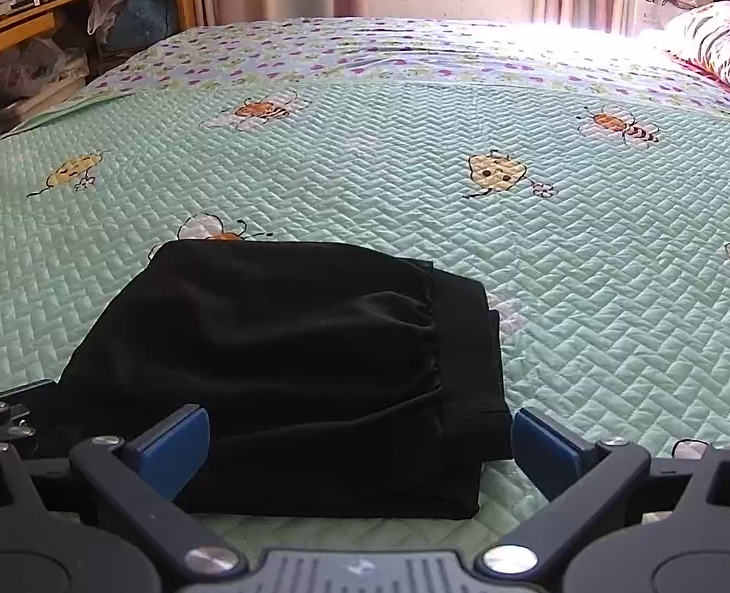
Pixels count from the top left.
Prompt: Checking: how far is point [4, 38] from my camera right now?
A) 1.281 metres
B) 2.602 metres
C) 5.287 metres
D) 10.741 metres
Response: A

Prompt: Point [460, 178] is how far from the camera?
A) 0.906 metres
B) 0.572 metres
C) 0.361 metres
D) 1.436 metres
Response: B

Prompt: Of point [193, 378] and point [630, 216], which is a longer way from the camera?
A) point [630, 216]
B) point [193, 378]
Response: A

